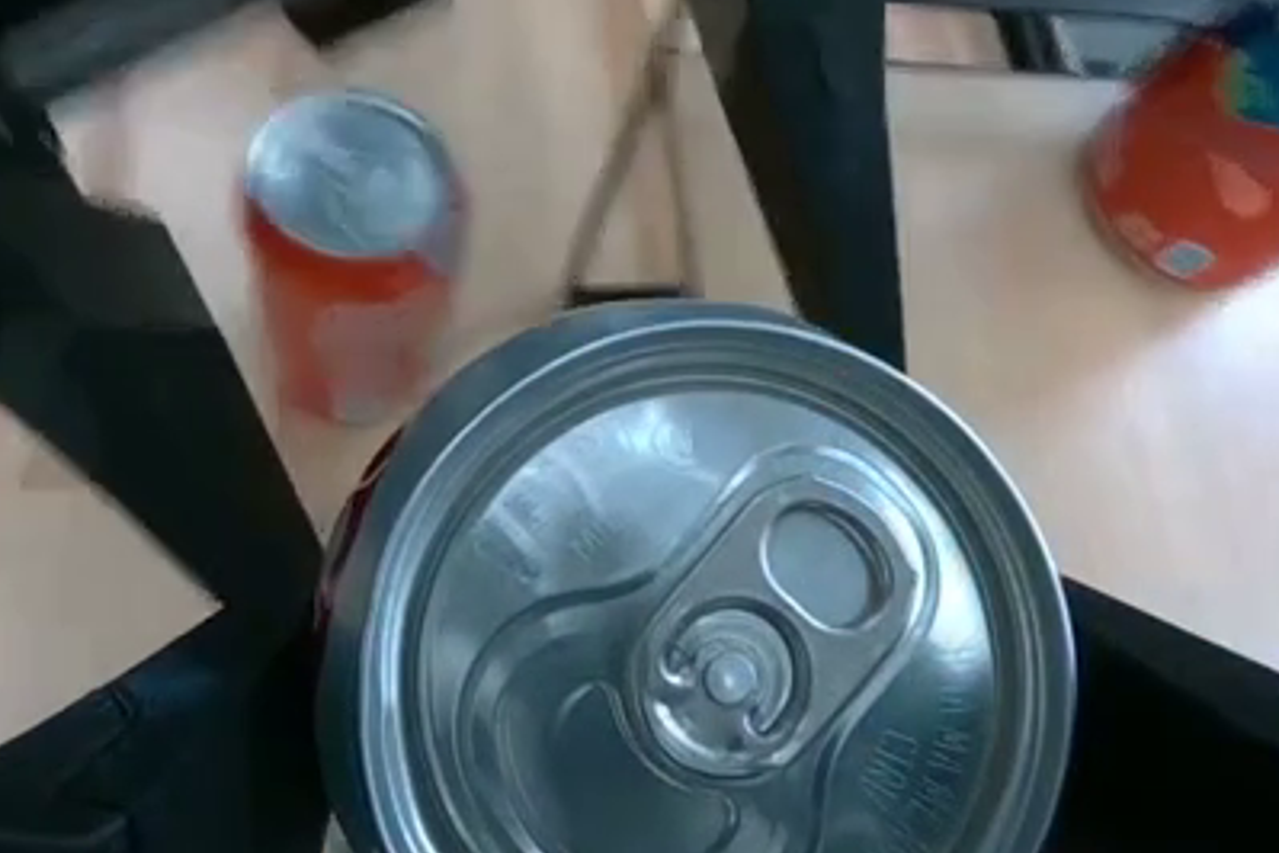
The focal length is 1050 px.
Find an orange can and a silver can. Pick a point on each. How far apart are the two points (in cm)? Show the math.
Orange can: at (351, 187), depth ~ 28.5 cm
Silver can: at (700, 703), depth ~ 7.6 cm
Difference in the image plane ~ 11.5 cm
Depth difference = 28.5 - 7.6 = 20.9 cm
Straight-line distance = sqrt(difference in the image plane**2 + depth difference**2) = sqrt(11.5**2 + 20.9**2) = 23.9 cm
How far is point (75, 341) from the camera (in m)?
0.11
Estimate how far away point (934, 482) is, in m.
0.08
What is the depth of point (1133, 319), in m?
0.30
